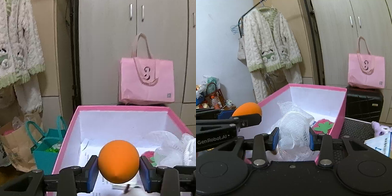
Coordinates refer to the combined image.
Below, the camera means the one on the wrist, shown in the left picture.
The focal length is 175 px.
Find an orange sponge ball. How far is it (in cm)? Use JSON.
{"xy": [118, 161], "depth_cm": 13.2}
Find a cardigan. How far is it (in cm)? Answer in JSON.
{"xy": [1, 52], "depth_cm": 65.7}
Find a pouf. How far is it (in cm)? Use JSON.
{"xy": [189, 149], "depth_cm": 16.8}
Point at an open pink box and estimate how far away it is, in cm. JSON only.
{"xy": [124, 108], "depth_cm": 37.8}
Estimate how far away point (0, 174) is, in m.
1.130
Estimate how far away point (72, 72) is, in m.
1.315
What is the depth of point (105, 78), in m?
1.058
